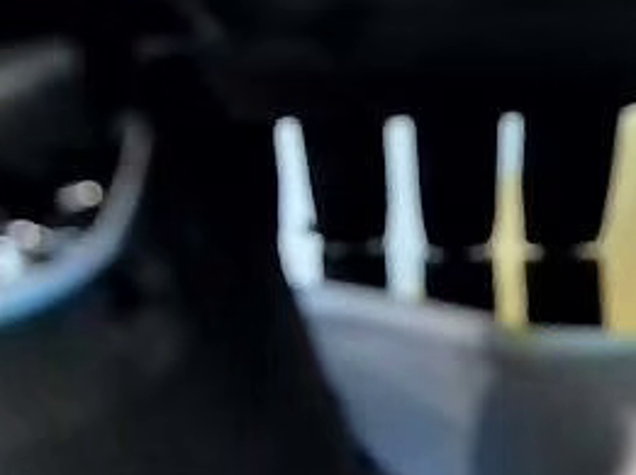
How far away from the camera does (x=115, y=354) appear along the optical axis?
53 millimetres

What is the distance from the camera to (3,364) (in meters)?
0.052

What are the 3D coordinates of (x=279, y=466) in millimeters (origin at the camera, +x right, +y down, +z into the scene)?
(-3, 19, 62)

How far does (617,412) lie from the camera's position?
11.0cm

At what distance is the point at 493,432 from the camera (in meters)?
0.111

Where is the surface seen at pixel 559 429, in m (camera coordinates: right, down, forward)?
(0.038, 0.031, 0.112)

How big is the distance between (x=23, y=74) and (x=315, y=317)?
0.176 feet

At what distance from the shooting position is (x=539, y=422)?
0.364 feet

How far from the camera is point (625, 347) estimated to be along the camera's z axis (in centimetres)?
10.9

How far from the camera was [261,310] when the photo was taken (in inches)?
2.33

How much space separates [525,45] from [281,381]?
3.3 centimetres

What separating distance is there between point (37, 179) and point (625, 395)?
3.60 inches

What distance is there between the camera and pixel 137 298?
0.169 ft

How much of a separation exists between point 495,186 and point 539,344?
26mm

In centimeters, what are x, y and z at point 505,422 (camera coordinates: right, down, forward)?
(2.9, 2.9, 11.0)

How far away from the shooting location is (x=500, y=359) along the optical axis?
10.6 centimetres
